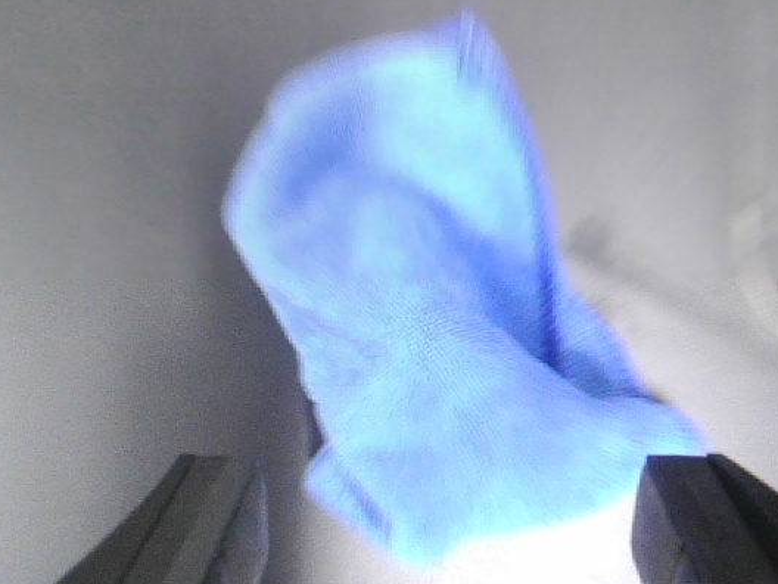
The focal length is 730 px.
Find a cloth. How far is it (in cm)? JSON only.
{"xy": [429, 339], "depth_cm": 22.2}
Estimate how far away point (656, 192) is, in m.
0.231
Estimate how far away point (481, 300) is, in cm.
22.7
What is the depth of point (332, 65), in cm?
22.4
